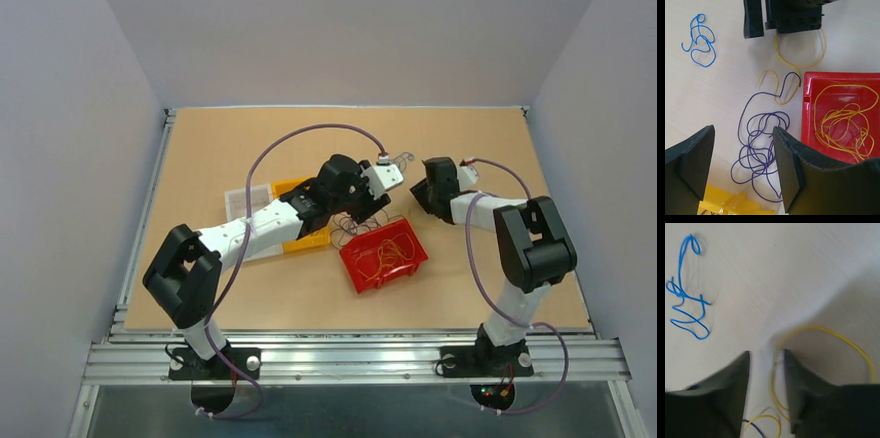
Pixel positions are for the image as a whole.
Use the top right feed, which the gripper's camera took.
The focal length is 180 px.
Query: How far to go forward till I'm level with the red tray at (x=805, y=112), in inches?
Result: 1.8 in
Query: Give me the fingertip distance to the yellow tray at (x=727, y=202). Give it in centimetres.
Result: 13.2 cm
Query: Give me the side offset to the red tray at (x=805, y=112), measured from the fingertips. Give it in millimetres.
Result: right 72 mm
